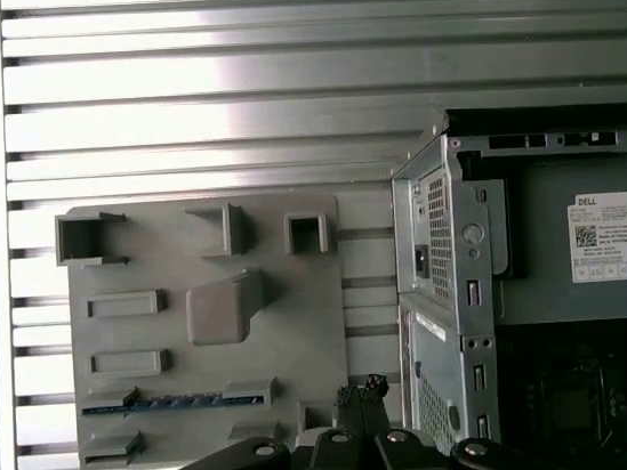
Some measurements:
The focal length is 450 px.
Of the point at [461, 445] and the memory stick near [167, 403], the lower depth value goes to the point at [461, 445].
The point at [220, 259] lies at a distance from the memory stick near [167, 403] of about 119 mm.
The photo places the point at [399, 82] at a depth of 373 mm.
The point at [220, 259] appears at a camera distance of 366 mm.
